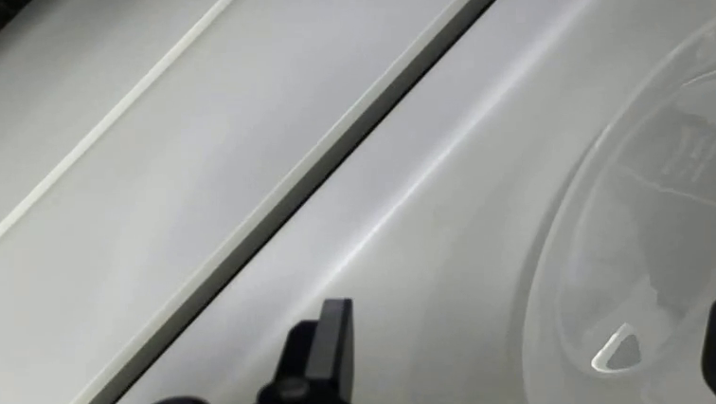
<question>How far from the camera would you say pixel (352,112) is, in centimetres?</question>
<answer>Estimated at 23.3 centimetres.</answer>
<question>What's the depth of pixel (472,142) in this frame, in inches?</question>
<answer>7.3 inches, roughly.</answer>
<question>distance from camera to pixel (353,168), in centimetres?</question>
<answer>20.0 centimetres, roughly.</answer>
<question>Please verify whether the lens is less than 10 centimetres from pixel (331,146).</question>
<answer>no</answer>
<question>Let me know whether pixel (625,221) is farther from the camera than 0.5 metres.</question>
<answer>no</answer>
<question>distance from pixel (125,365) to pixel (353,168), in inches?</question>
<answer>Approximately 4.1 inches.</answer>
